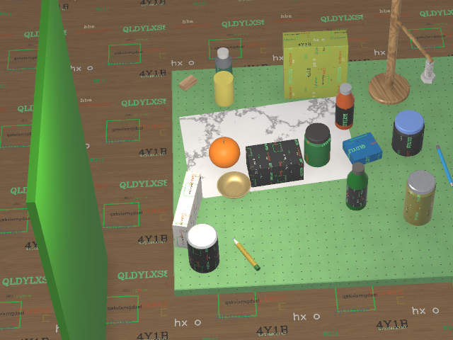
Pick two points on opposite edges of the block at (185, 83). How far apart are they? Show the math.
Actual size ≈ 5.0 cm
Endpoints: (180, 88), (194, 77)
Apparent size = √((194 - 180)² + (88 - 77)²) = 18 px
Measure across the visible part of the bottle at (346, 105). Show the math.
Actual size ≈ 4.5 cm
Endpoints: (335, 105), (353, 106)
Apparent size = √((353 - 335)² + (106 - 105)²) = 18 px
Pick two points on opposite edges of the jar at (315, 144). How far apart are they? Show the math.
Actual size ≈ 6.4 cm
Endpoints: (305, 144), (330, 145)
Apparent size = √((330 - 305)² + (145 - 144)²) = 25 px
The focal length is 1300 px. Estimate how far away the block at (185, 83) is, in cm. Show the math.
Depth = focal length · actual size / apparent size = 1300 · 5.0 / 18 = 361.1 cm
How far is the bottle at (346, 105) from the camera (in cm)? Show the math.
Depth = focal length · actual size / apparent size = 1300 · 4.5 / 18 = 325.0 cm
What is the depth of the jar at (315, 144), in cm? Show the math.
Depth = focal length · actual size / apparent size = 1300 · 6.4 / 25 = 332.8 cm
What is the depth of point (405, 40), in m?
4.82
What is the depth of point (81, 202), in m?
3.62
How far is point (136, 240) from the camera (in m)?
4.29
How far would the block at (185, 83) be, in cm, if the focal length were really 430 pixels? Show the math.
Depth = focal length · actual size / apparent size = 430 · 5.0 / 18 = 119.4 cm
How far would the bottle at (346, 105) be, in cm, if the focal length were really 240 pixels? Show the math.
Depth = focal length · actual size / apparent size = 240 · 4.5 / 18 = 60.0 cm
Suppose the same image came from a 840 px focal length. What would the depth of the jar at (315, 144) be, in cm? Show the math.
Depth = focal length · actual size / apparent size = 840 · 6.4 / 25 = 215.0 cm
